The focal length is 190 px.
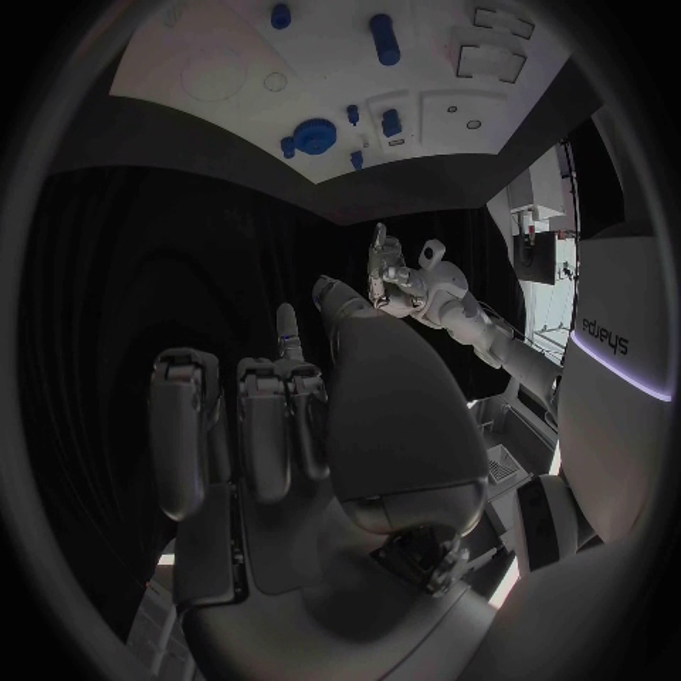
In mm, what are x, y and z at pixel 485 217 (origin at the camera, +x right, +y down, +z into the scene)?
(1112, -725, 1045)

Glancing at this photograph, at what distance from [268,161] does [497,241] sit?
158.4 centimetres

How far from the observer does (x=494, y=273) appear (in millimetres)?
1101

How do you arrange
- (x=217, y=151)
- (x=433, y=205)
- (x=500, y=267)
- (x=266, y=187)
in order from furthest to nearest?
(x=500, y=267) > (x=433, y=205) > (x=266, y=187) > (x=217, y=151)

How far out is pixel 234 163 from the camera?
23.6cm

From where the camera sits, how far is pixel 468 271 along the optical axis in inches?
45.19

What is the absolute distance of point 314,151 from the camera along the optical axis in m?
0.224

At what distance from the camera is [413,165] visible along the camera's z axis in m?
0.317

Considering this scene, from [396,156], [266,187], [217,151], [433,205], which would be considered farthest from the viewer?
[433,205]

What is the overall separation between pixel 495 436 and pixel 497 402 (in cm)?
48.3

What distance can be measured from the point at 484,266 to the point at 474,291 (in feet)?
0.590

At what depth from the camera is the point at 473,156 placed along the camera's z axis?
0.810 ft

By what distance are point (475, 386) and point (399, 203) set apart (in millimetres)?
1296

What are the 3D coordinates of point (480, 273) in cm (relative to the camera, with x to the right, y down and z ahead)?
(105.6, -39.0, 113.0)

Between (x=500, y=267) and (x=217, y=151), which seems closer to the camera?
(x=217, y=151)

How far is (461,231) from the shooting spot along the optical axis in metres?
1.105

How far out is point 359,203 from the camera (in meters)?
0.554

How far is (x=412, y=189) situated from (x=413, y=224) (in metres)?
0.686

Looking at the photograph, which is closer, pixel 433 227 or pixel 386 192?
pixel 386 192

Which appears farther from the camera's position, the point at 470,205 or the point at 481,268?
the point at 481,268

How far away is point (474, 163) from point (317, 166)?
330 mm

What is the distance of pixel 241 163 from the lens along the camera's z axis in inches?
9.51

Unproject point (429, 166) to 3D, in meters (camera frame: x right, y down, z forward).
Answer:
(0.199, -0.297, 0.316)
